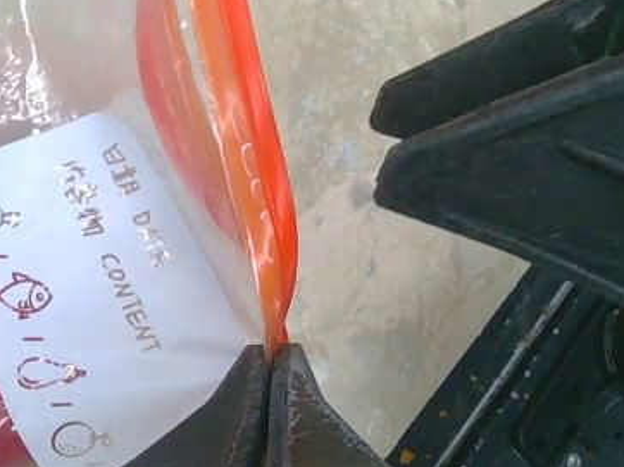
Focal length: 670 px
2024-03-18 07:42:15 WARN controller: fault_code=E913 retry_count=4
1. Is the strip at [242, 136] out past 300 mm from the camera? (Y/N)
N.
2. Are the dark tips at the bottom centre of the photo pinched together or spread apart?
Pinched together
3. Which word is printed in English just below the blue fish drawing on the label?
None; the fish is reddish, with drawings below it
4. Let me know the depth of the surface at [292, 364]. [millimeters] Roughly is fine.
128 mm, roughly.
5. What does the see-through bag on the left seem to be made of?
It seems to be made of clear, shiny plastic.
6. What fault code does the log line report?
E913
